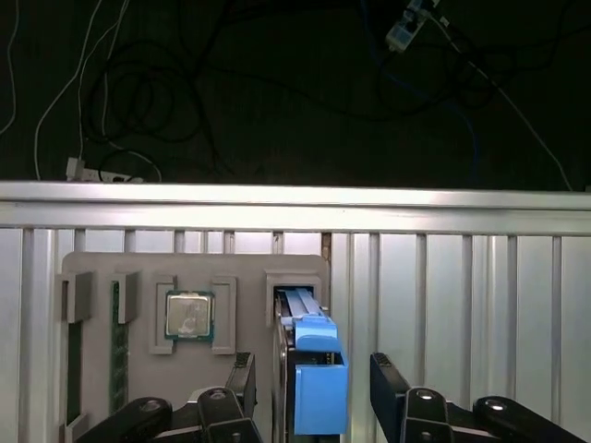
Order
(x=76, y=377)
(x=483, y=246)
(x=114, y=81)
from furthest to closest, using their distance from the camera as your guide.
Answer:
1. (x=114, y=81)
2. (x=483, y=246)
3. (x=76, y=377)

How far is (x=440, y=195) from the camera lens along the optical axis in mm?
305

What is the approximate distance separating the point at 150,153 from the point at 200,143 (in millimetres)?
158

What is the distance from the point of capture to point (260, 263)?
29.2 centimetres

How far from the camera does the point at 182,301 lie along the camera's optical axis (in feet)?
0.90

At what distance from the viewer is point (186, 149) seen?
3.677 feet

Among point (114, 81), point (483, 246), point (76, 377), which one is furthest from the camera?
point (114, 81)

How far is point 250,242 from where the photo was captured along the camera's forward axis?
0.975 feet

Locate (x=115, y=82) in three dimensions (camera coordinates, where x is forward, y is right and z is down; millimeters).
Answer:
(1117, -555, -444)

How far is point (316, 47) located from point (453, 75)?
0.45m

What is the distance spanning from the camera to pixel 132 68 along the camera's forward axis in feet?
3.67

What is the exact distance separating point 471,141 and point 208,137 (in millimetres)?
837

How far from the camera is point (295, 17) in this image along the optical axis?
113.3cm

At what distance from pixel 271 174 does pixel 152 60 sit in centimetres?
51.1

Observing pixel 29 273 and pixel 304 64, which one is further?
pixel 304 64

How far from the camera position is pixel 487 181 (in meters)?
1.17

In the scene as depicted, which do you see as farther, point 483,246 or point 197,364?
point 483,246

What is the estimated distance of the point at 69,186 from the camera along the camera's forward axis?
11.41 inches

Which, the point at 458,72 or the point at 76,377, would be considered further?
the point at 458,72

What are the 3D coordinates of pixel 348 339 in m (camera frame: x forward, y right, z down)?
(0.300, 0.044, 0.093)

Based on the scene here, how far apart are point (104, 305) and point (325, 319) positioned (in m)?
0.21

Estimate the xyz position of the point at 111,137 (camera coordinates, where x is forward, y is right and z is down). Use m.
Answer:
(1.114, -0.566, -0.275)

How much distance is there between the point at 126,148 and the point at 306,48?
63.5 cm
